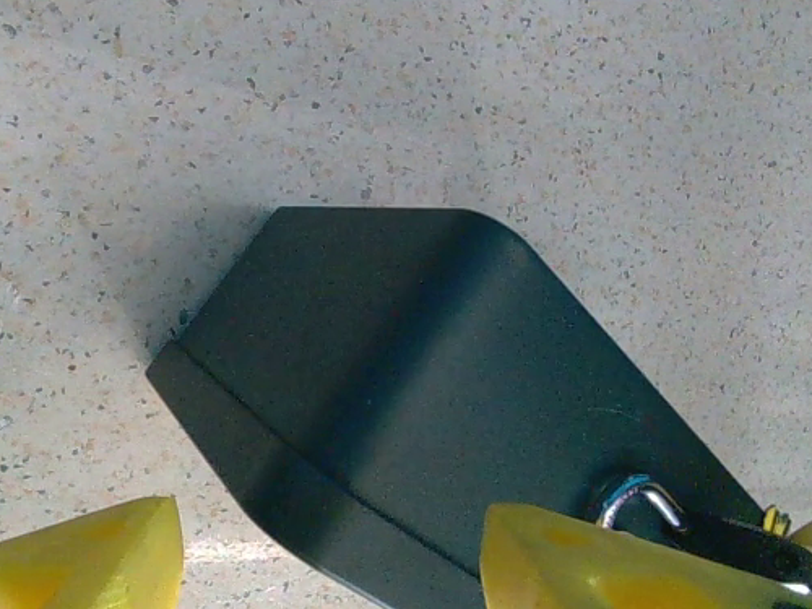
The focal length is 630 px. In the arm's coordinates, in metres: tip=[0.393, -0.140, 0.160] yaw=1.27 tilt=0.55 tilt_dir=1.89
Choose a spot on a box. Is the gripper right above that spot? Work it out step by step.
Box: pixel (418, 385)
Going straight down, the gripper lands at: (146, 339)
Offset right in the image ≈ 0.031 m
Offset up in the image ≈ 0.013 m, ignoring height (the point only appears below the landing spot because of the viewpoint)
Image right, in the arm's axes = (cos(yaw), sin(yaw)) = (cos(1.27), sin(1.27)) = (0.296, 0.955)
Image up, in the arm's axes = (-sin(yaw), cos(yaw)) = (-0.955, 0.296)
Move = offset right × image right + offset up × image up = 0.031 × (0.296, 0.955) + 0.013 × (-0.955, 0.296) = (-0.003, 0.033) m
New position = tip + move = (0.393, -0.140) + (-0.003, 0.033) = (0.390, -0.107) m
Length of the move = √((-0.003)² + 0.033²) = 0.033 m
Lined up (within 0.02 m)? 0.033 ≥ 0.02, so no
